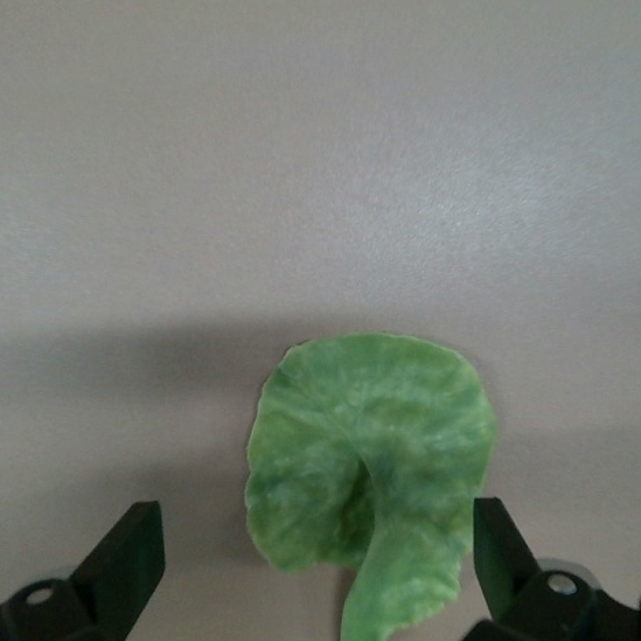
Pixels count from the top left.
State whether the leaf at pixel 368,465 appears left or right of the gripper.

Right.

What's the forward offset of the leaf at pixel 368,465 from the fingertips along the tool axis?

About 3.8 cm.

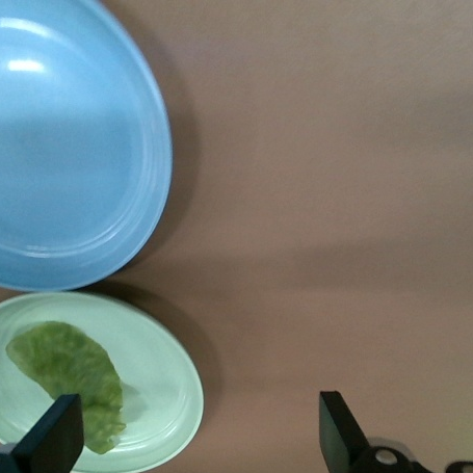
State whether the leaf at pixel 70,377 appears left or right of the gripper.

Left.

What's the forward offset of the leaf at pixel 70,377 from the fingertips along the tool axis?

About 15.3 cm.

